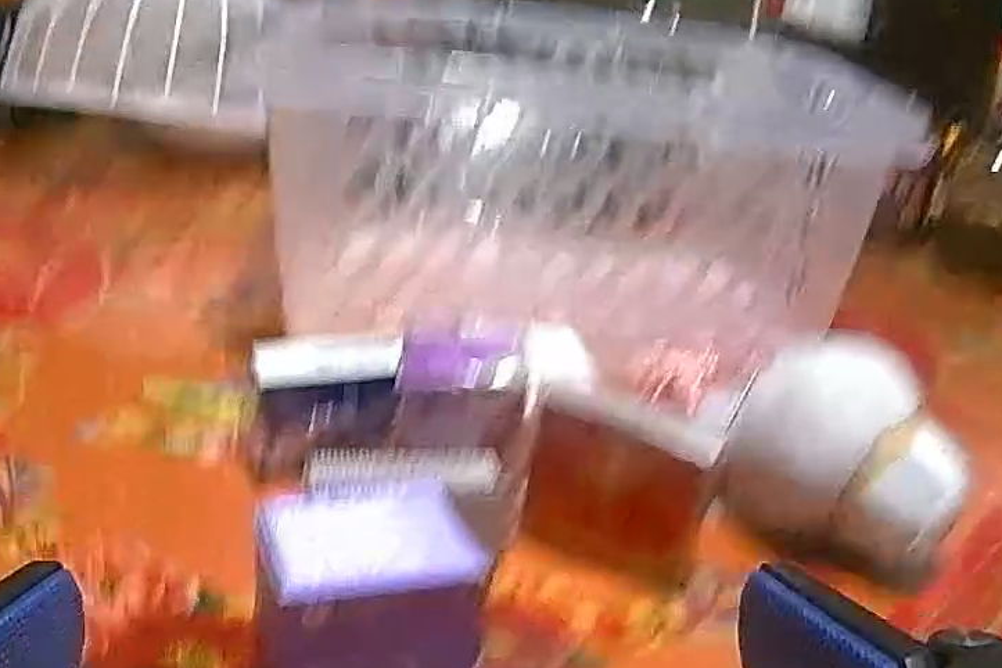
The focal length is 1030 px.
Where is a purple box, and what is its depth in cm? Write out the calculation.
Pixel: (373, 581)
Endpoints: (257, 605), (486, 583)
Apparent size = sqrt((486 - 257)^2 + (605 - 583)^2) = 230 px
True size: about 5.7 cm
Depth = focal length * true size / apparent size = 1030 * 5.7 / 230 = 25.5 cm
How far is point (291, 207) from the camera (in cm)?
40.7
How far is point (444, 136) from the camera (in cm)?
38.0
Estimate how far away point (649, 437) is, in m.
0.30
